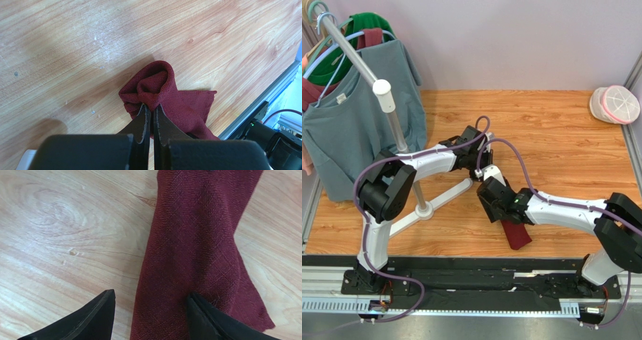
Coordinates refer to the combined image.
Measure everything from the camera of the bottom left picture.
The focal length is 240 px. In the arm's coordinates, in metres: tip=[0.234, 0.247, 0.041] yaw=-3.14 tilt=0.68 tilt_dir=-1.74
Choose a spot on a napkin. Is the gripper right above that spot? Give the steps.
Napkin: at (194, 227)
Going straight down, the gripper lands at: (149, 294)
Gap right in the image ≈ 0.030 m
Gap up in the image ≈ 0.044 m
Image right, in the arm's axes = (cos(yaw), sin(yaw)) = (cos(-3.14), sin(-3.14)) = (-1.000, -0.002)
Image up, in the arm's axes = (-sin(yaw), cos(yaw)) = (0.002, -1.000)
Move = gap right × image right + gap up × image up = 0.030 × (-1.000, -0.002) + 0.044 × (0.002, -1.000) = (-0.030, -0.044) m
Target = tip + move = (0.234, 0.247) + (-0.030, -0.044) = (0.204, 0.203) m
Length of the move = √((-0.030)² + (-0.044)²) = 0.053 m
Lined up (within 0.02 m)? 0.053 ≥ 0.02, so no
